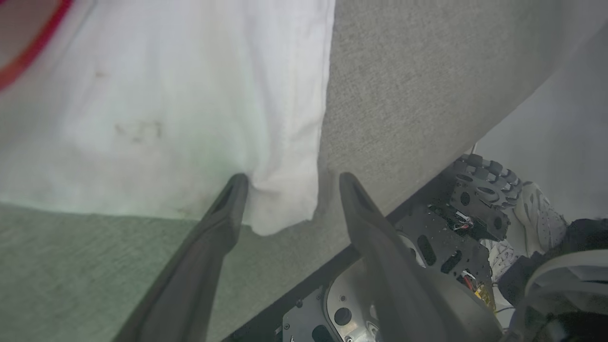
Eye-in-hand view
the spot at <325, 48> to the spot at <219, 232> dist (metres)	0.081
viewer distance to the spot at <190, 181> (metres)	0.090
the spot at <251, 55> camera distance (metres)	0.088
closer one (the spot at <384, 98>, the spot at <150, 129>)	spot at <150, 129>
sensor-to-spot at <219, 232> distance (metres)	0.075
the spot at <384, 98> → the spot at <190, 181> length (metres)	0.095
